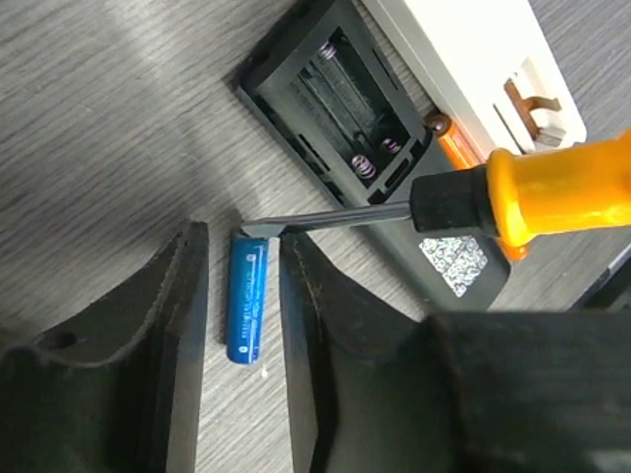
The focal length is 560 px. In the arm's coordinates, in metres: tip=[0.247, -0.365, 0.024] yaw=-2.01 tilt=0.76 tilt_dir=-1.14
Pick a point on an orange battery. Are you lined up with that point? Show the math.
Orange battery: pixel (456, 148)
Where the gripper would land, going straight down: (222, 221)
Error right in the picture ≈ 0.083 m
Error up in the picture ≈ 0.012 m
Picture right, in the arm's axes = (cos(yaw), sin(yaw)) = (cos(-2.01), sin(-2.01)) = (-0.425, -0.905)
Picture up, in the arm's axes = (-sin(yaw), cos(yaw)) = (0.905, -0.425)
Move = error right × picture right + error up × picture up = 0.083 × (-0.425, -0.905) + 0.012 × (0.905, -0.425) = (-0.024, -0.080) m
Target = tip + move = (0.247, -0.365) + (-0.024, -0.080) = (0.223, -0.445) m
Distance to move = √((-0.024)² + (-0.080)²) = 0.084 m
Lined up (within 0.02 m)? 0.084 ≥ 0.02, so no
